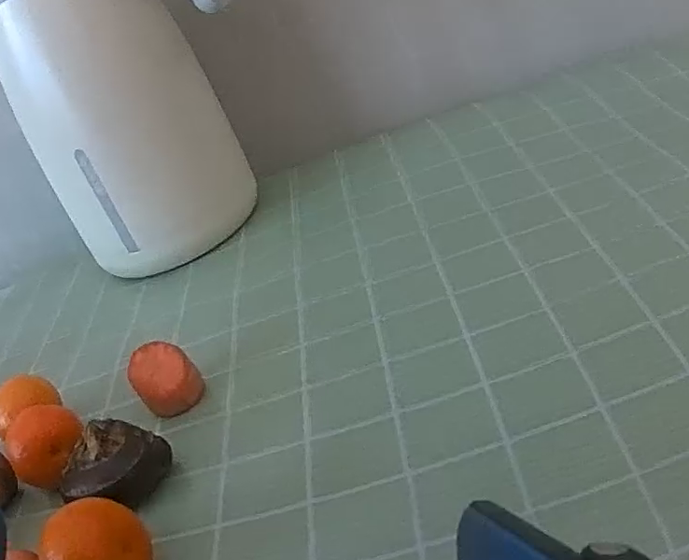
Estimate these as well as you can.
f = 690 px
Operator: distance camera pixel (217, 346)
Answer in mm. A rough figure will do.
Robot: 346
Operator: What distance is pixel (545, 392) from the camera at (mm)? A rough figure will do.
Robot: 242
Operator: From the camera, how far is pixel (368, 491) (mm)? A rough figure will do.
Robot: 233
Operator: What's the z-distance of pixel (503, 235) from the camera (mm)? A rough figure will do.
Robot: 340
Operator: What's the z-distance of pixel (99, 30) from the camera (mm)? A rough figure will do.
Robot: 373
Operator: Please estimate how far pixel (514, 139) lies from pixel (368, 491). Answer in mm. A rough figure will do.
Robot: 270
